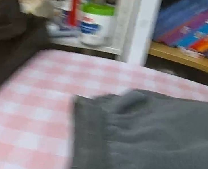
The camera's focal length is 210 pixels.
Prompt: Is the pink checked tablecloth seen at 12,129 less than 30cm from the camera? Reply YES or NO.
Response: YES

Prompt: What is the distance between the camera and the spot at 13,66?
Response: approx. 34.5cm

Prompt: What's the depth of the spot at 40,107 in this frame?
Response: approx. 28.2cm

